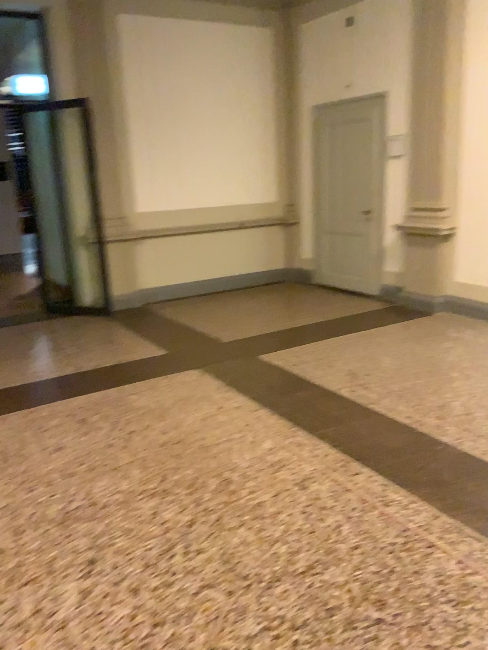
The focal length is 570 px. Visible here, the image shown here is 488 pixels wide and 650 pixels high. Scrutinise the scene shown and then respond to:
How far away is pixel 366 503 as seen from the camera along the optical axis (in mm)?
2585

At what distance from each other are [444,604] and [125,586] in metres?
1.14

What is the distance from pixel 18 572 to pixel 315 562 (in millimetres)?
1153

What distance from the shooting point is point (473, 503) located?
2.55 metres

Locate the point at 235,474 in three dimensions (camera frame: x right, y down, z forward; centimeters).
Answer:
(-4, 75, 288)

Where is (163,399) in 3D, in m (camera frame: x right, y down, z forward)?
(-0.55, 0.50, 3.87)

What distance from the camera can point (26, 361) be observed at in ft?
15.4

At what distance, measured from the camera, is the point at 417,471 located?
282 centimetres

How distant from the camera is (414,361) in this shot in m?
4.39

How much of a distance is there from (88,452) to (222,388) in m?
1.12

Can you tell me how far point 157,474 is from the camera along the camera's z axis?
2.91m

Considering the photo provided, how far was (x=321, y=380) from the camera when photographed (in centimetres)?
408

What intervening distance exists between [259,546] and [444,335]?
322cm

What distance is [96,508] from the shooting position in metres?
2.63

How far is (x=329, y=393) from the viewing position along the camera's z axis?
385 centimetres

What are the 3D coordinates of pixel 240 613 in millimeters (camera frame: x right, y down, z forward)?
(-10, 997, 1989)

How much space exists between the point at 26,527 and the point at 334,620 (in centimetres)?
139

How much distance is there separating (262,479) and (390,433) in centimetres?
86
